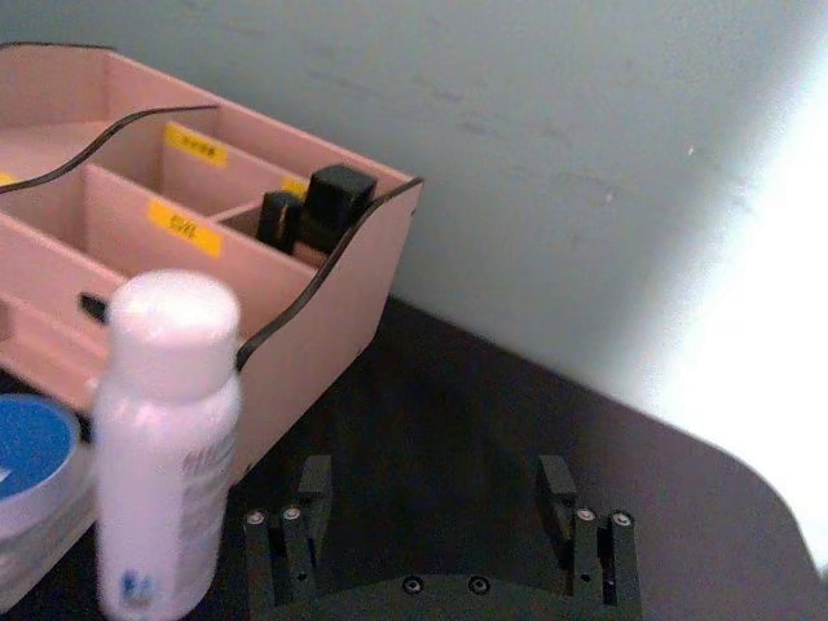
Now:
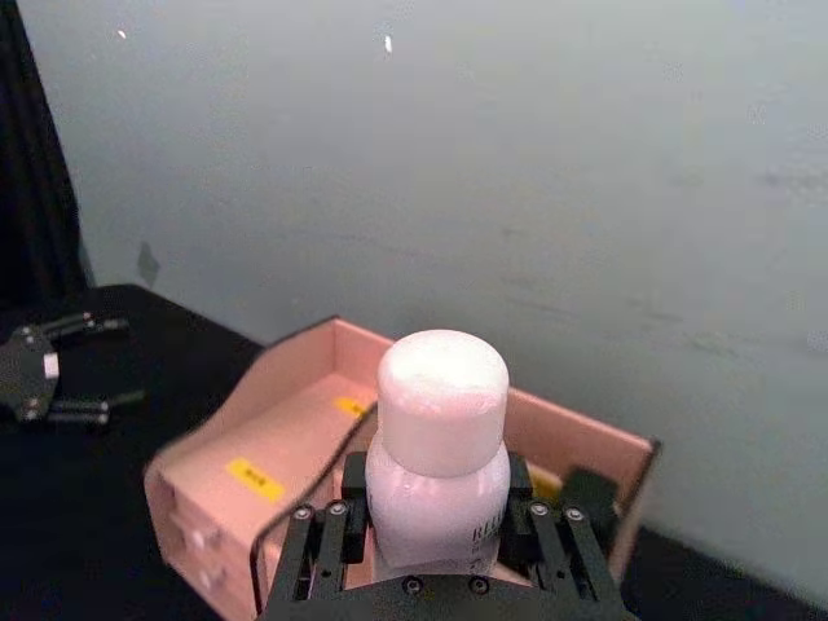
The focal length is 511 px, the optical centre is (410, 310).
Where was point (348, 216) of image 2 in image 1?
out of view
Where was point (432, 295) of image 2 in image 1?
[229, 62]
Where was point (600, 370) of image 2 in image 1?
[386, 151]
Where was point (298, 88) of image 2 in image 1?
out of view
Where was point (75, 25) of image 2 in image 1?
out of view
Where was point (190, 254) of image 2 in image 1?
out of view
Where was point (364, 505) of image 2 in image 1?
on the gripper
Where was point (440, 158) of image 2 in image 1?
out of view
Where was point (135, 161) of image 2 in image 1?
out of view
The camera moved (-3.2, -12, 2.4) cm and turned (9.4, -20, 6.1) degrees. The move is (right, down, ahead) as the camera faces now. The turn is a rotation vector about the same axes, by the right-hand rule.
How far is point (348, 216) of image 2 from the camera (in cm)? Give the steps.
Match in image 1: out of view, so can't triangulate
Depth ≈ 52.8 cm
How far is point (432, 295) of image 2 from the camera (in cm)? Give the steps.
Match in image 1: (229, 62)
Lens distortion: small
Without the rotation = (229, 62) rotated by (-9.4, 20, -6.1) degrees = (401, 180)
Parallax in y = 180 - 295 = -115 px
Pixels from centre = 180 - 310 = -130 px
Depth = (focal length · move down - pixels from centre · move ahead) / parallax = (511 · (-12) - (-130) · 2.4) / (-115) = (-6132 - (-312)) / (-115) = -5820 / (-115) = 50.6 cm
